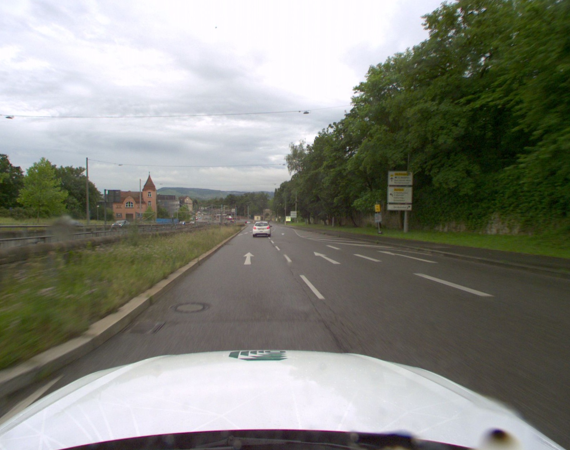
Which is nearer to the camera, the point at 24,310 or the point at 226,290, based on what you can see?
the point at 24,310

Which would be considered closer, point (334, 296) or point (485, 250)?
point (334, 296)

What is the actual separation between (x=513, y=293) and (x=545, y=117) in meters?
10.3

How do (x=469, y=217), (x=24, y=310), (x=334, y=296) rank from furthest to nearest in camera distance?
(x=469, y=217)
(x=334, y=296)
(x=24, y=310)

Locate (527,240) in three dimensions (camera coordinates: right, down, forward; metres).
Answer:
(11.32, 0.72, 17.59)

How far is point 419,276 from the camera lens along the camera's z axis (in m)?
9.47

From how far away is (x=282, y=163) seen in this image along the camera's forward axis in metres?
56.9

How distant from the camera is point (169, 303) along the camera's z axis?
20.5 feet

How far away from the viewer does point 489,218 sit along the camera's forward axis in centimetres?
2402

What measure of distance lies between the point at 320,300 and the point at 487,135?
3438 centimetres

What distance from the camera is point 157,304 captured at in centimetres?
612

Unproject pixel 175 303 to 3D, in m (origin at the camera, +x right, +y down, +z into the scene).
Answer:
(-2.08, 1.45, 6.34)

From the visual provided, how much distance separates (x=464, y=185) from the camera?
23183 mm

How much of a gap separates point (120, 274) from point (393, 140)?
86.7ft

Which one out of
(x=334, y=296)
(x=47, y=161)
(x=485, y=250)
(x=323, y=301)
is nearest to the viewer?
(x=323, y=301)

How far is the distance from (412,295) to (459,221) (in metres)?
22.7

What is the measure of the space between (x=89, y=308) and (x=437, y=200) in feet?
94.5

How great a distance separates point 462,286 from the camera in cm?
810

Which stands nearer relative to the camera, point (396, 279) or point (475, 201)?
point (396, 279)

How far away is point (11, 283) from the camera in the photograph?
5145 millimetres

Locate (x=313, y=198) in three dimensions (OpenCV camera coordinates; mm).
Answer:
(4534, -4467, 58953)

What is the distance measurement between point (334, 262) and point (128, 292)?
7.80 m

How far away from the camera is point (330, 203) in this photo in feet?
166
